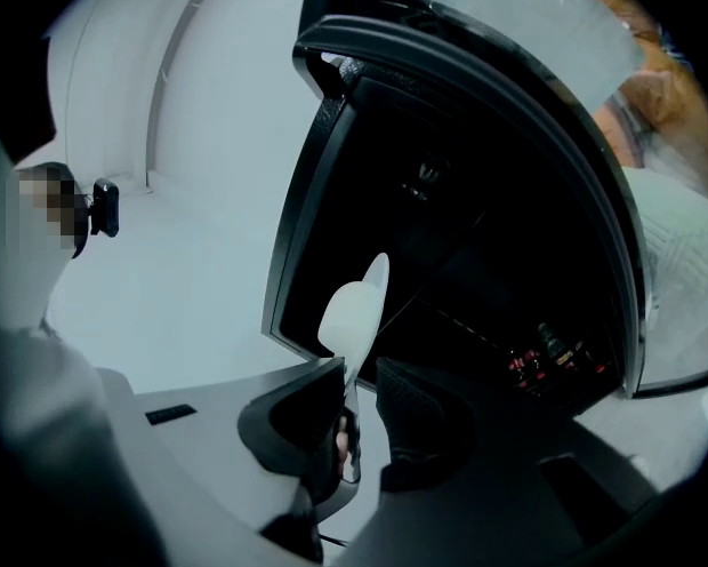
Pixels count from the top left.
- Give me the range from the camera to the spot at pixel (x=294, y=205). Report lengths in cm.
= 13.1
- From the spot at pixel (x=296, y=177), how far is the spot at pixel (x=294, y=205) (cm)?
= 2.2
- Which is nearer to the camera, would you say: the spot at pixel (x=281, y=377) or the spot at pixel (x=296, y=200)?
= spot at pixel (x=281, y=377)
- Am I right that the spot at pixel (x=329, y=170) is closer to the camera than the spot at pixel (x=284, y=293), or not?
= yes
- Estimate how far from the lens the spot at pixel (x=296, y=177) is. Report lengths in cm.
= 11.8
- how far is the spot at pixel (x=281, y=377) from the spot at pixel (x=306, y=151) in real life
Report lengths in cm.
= 14.6
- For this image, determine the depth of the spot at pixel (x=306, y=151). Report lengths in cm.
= 10.5
